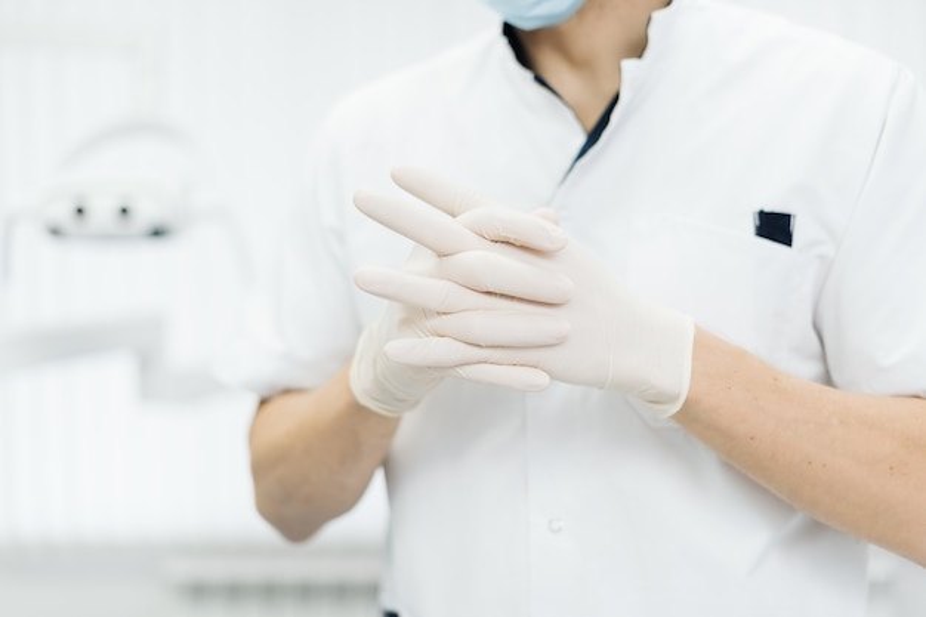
The lab coat chest pocket is roughly 12.3 cm across.
The true width of the white latex glove at (x=592, y=311) is 8.1 cm.
Going straight from the white latex glove at (x=592, y=311) to the lab coat chest pocket at (x=722, y=281) covers 11.2 cm.
Looking through the camera, the lab coat chest pocket is about 107.1 cm away.
